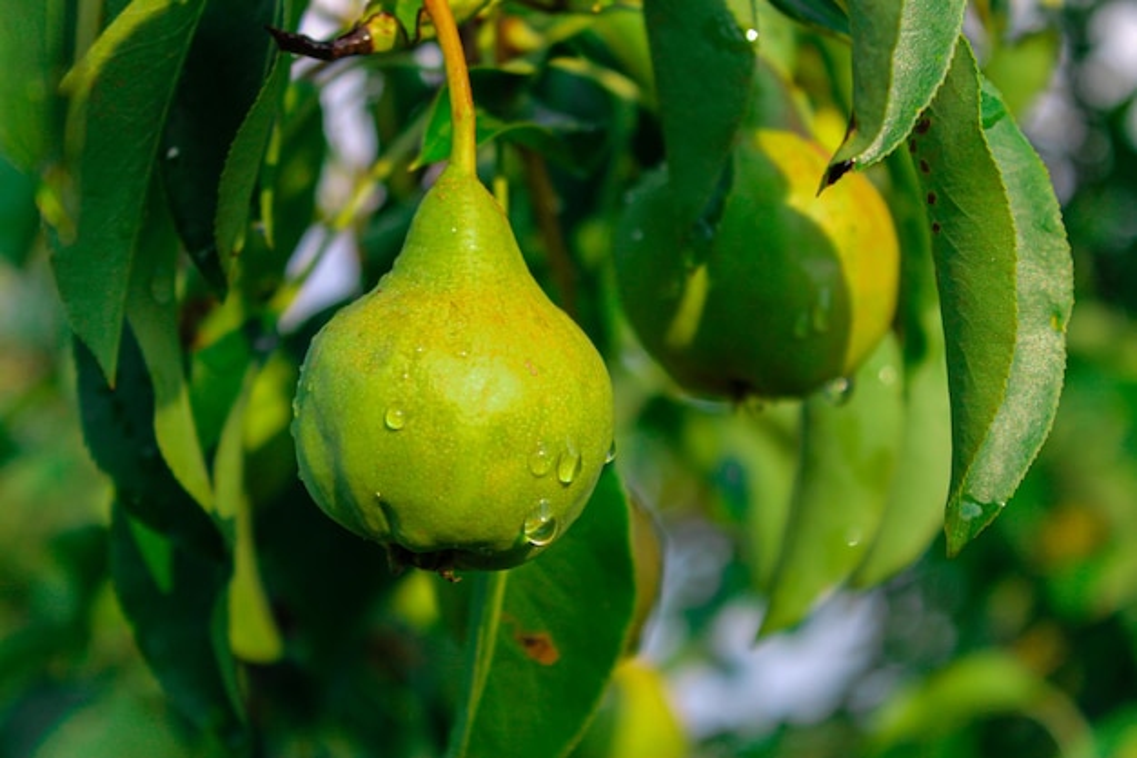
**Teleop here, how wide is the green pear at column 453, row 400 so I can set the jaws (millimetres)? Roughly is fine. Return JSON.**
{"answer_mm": 63}

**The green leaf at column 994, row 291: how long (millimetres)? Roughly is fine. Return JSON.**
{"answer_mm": 96}

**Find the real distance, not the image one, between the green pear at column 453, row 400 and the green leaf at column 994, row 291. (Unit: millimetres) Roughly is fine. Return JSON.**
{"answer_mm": 111}

